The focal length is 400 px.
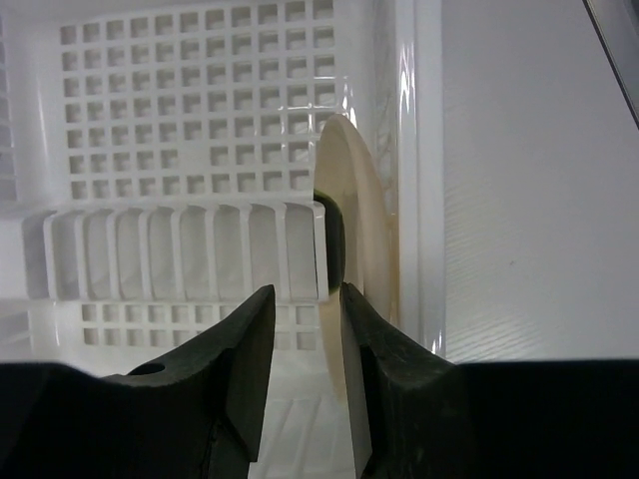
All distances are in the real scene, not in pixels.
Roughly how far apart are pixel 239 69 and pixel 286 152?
0.07 metres

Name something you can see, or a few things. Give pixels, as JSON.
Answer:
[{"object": "cream plate", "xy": [361, 215]}]

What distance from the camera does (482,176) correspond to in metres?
0.28

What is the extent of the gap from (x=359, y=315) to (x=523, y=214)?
0.22 meters

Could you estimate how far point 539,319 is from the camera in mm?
280

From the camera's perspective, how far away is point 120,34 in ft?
0.90

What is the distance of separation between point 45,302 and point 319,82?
0.842ft

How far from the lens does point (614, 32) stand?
267 mm

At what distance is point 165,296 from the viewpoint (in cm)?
29.7

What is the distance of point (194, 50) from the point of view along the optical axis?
0.27 m

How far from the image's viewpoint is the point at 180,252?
0.29 m

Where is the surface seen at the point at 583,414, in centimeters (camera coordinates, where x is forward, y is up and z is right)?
(3.0, -1.3, 2.0)

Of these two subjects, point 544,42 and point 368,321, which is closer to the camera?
point 368,321

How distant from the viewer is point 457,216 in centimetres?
28.0

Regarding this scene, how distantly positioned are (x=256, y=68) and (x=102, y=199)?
0.15 m

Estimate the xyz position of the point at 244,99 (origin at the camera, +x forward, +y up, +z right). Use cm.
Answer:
(27.6, 10.0, -5.4)
